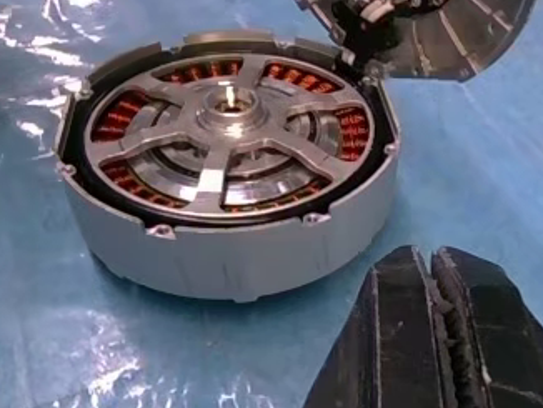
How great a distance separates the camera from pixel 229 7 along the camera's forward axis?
29.8 centimetres

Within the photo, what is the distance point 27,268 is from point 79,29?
13.2 centimetres

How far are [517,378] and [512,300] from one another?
13 millimetres

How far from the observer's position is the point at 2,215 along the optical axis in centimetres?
20.9

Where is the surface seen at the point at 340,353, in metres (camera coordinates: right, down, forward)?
(0.008, 0.017, 0.075)

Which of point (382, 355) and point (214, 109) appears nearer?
point (382, 355)

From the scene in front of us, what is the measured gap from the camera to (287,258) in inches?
6.16

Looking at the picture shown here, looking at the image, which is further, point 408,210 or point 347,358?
point 408,210

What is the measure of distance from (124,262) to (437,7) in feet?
0.34

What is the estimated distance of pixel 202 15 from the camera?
29.3cm

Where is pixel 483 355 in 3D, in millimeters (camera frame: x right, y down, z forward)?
(23, 16, 68)

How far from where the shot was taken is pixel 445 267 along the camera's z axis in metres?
0.09

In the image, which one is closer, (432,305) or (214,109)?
(432,305)

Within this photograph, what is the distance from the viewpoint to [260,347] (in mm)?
171

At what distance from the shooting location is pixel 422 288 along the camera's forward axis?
3.17 inches

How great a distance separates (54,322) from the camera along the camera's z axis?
0.18 meters

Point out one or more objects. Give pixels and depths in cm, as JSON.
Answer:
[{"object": "spoked rotor", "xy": [225, 130], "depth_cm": 17.7}, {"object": "motor housing", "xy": [225, 243], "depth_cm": 15.1}]
